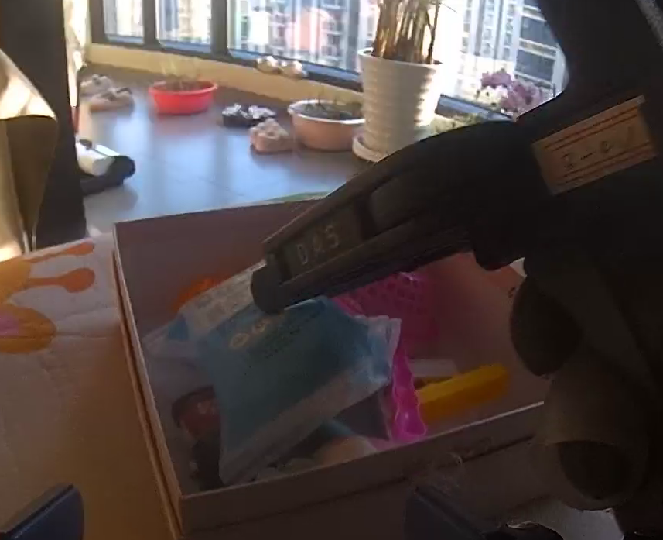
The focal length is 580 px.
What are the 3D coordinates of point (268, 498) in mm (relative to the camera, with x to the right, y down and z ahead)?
(-18, 69, 166)

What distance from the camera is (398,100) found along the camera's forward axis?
197.3 centimetres

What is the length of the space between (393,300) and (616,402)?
202 mm

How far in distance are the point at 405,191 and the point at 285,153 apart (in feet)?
7.174

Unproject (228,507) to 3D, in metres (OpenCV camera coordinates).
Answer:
(-0.030, 0.071, 0.162)

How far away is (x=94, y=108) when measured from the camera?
9.081 feet

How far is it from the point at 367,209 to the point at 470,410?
176 millimetres

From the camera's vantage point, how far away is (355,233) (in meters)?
0.138

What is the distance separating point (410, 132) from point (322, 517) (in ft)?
6.506

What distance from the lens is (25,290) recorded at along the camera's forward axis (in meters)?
0.347

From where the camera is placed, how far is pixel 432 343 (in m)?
0.340

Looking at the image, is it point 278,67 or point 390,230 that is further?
point 278,67

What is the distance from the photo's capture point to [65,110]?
4.594 ft

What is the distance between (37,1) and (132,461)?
1.290m

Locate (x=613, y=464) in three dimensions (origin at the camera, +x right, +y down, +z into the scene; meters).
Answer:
(0.068, 0.043, 0.120)

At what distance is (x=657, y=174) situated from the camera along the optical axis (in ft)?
0.312

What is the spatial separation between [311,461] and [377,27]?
2041 millimetres

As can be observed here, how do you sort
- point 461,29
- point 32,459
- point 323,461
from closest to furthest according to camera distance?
point 323,461
point 32,459
point 461,29

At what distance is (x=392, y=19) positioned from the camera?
1929 mm

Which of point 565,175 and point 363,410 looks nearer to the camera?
point 565,175

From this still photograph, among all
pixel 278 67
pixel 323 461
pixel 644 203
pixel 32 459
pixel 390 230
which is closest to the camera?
pixel 644 203

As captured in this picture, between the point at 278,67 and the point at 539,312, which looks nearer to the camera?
the point at 539,312

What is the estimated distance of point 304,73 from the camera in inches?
103.52
